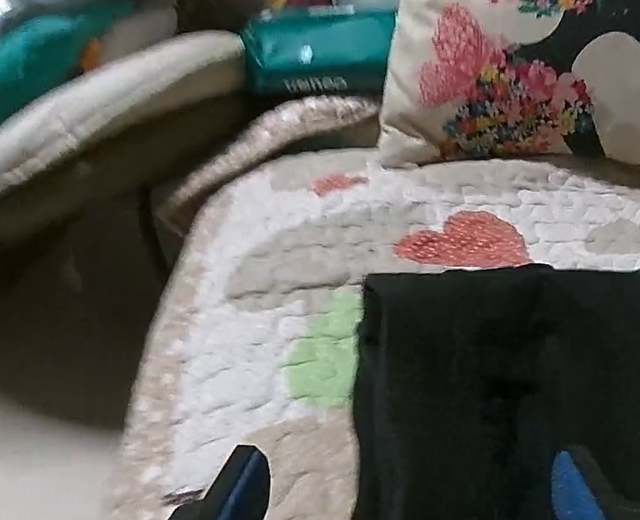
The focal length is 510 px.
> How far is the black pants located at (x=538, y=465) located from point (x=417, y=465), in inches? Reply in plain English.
The straight-line distance between the black pants located at (x=538, y=465) and point (x=417, y=465) is 1.9 inches.
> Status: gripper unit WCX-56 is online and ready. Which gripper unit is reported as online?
WCX-56
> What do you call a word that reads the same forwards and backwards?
A palindrome
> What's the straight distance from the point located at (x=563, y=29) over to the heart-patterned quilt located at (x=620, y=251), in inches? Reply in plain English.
Between the point located at (x=563, y=29) and the heart-patterned quilt located at (x=620, y=251), the distance is 7.5 inches.
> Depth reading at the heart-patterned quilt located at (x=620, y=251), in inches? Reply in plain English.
The z-distance from the camera to the heart-patterned quilt located at (x=620, y=251) is 12.7 inches.
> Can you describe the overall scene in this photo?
A folded black cloth item lies on a patterned quilted cover, with a decorated cushion and a teal package behind it. A pale, padded surface is at the upper left, and the tips of a gripper show at the bottom edge.
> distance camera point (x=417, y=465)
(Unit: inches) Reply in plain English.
The range from the camera to point (x=417, y=465) is 6.2 inches.
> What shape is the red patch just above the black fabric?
It is shaped like a heart.
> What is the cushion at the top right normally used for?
It is normally used for resting or leaning against comfortably.
